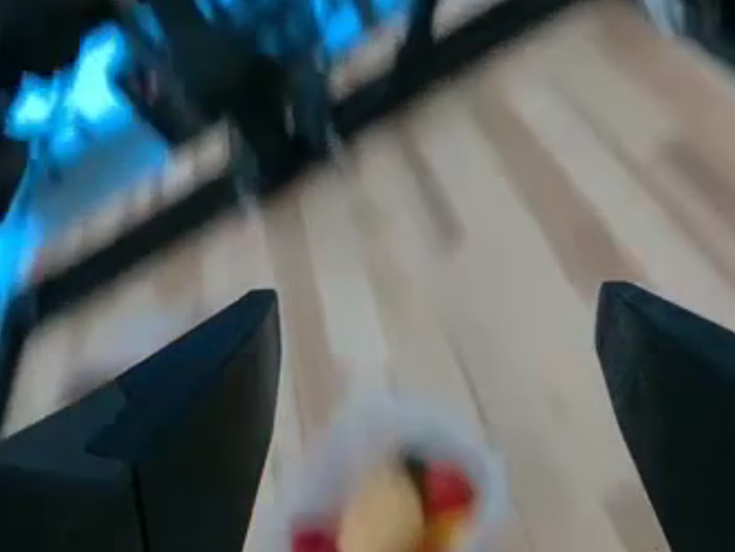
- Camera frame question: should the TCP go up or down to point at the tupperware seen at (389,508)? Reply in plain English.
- In the wrist camera frame, the gripper points at the tupperware seen at (389,508) by going down.
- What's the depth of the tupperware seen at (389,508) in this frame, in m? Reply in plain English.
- The depth at the tupperware seen at (389,508) is 0.368 m.
